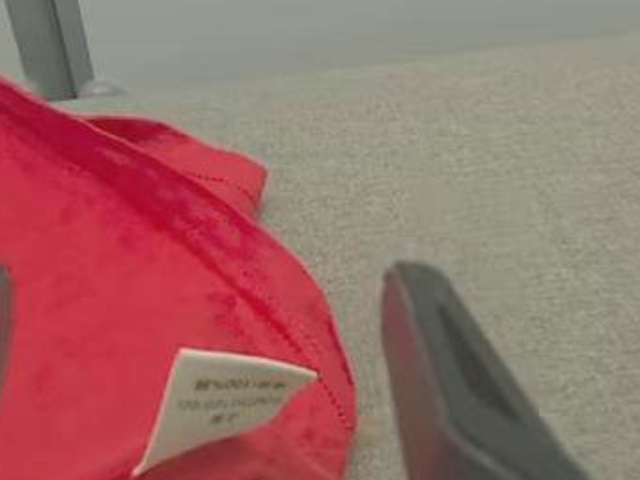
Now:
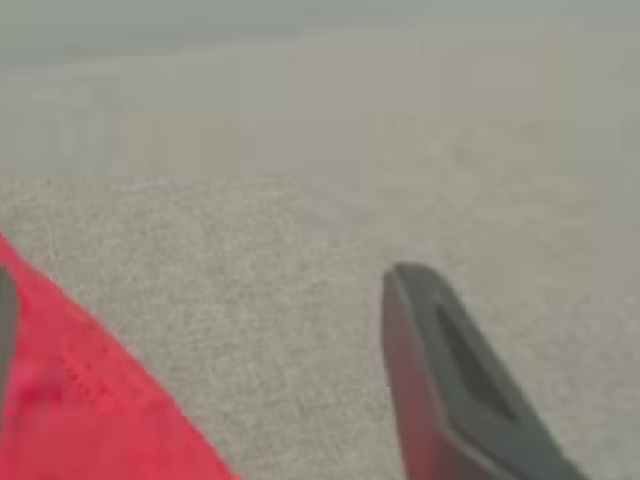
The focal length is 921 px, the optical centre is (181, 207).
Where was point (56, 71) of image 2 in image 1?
[371, 71]
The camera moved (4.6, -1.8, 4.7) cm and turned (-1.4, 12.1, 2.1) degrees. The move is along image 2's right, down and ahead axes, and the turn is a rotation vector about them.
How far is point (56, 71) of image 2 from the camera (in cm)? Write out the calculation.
Same point in image 1: (371, 71)
Lens distortion: small
Corrected for the turn = (371, 71) rotated by (1.4, -12.1, -2.1) degrees = (169, 48)
Parallax in x = 169 - 56 = 113 px
Pixels from centre = 169 - 181 = -12 px
Depth = (focal length * move right - pixels from centre * move ahead) / parallax = (921 * 4.6 - (-12) * 4.7) / 113 = (4236.6 - (-56.4)) / 113 = 4293 / 113 = 38.0 cm
